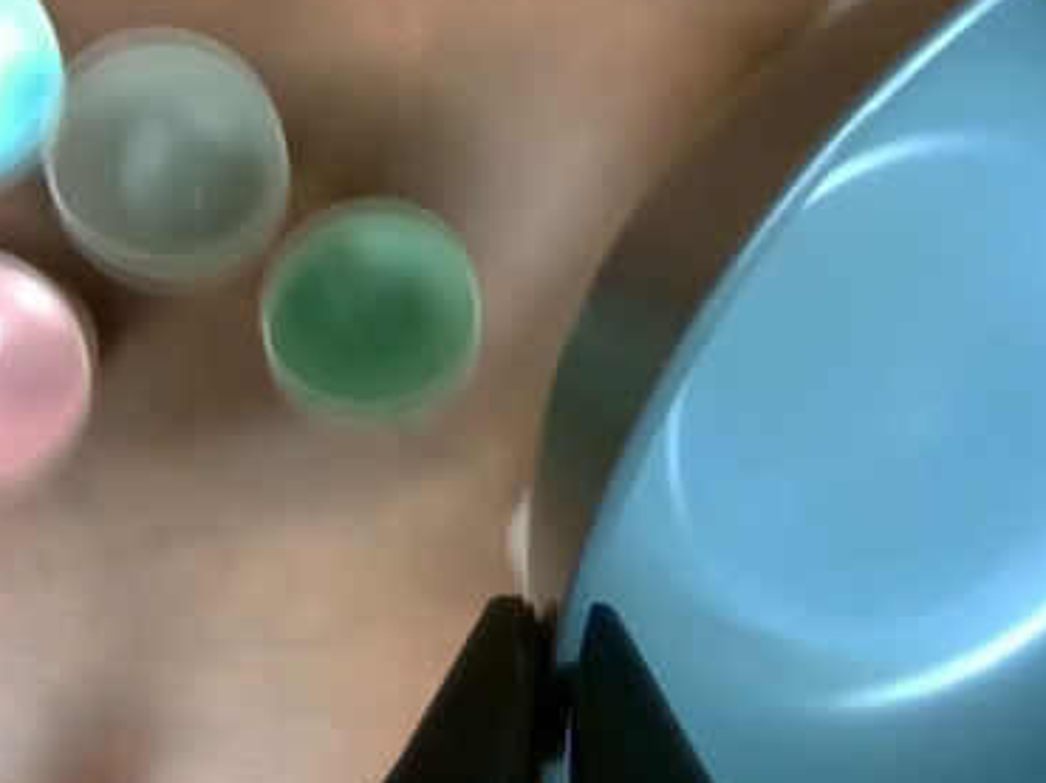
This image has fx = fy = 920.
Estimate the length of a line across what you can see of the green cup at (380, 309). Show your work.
Physical size ≈ 7.9 cm
Opposite edges: (261, 309), (479, 309)
Apparent size = 479 − 261 = 218 px
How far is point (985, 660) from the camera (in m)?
0.174
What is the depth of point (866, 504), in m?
0.162
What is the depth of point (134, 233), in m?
0.381
